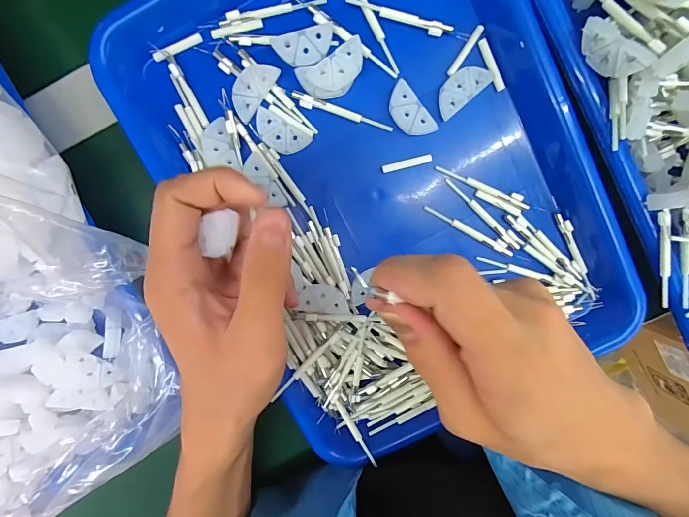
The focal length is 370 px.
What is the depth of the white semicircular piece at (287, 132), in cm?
24.4
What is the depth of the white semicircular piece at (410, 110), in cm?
24.3
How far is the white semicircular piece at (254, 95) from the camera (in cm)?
23.6
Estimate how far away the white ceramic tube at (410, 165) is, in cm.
24.9
